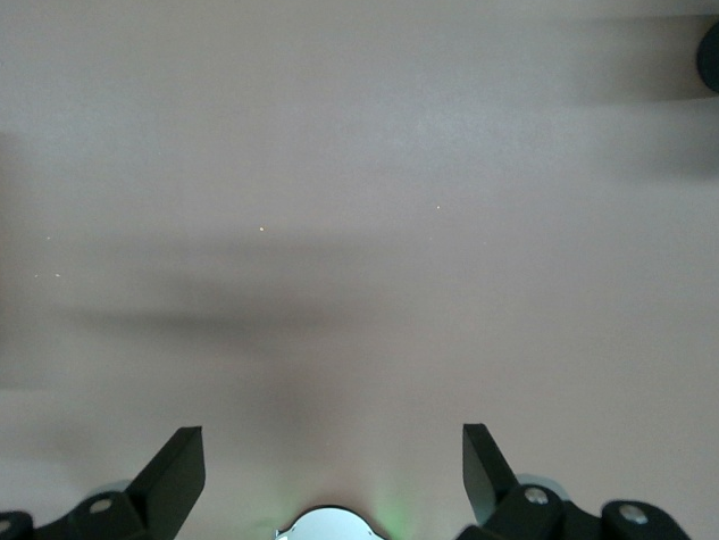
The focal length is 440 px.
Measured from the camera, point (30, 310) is 66cm away.
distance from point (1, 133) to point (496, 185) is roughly 68cm
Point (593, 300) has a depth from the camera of 62cm.
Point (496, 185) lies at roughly 59cm from the camera.
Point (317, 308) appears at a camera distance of 64cm.
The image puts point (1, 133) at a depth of 60cm.
